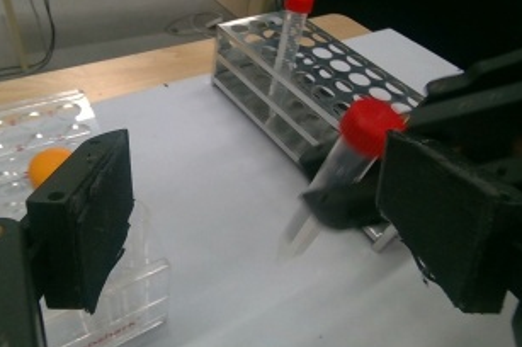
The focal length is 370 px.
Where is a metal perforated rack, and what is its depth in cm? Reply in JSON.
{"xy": [335, 77], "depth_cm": 32.2}
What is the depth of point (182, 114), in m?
0.376
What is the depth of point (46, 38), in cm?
170.4
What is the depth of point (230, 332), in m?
0.232
